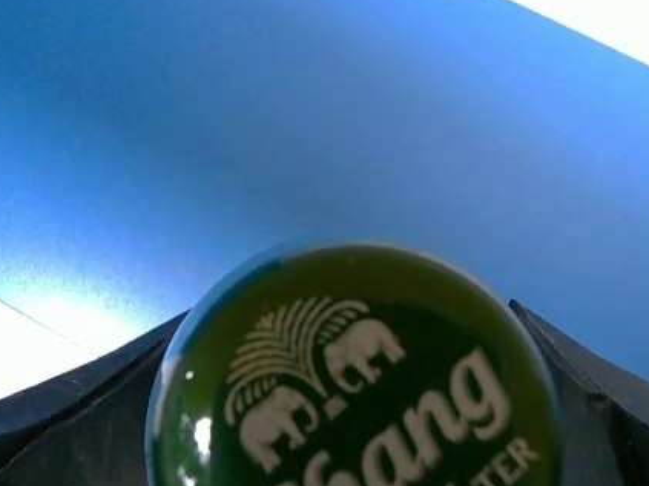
### distance from camera to the green cap located at 355,431? Use centimetres.
7.7 centimetres.

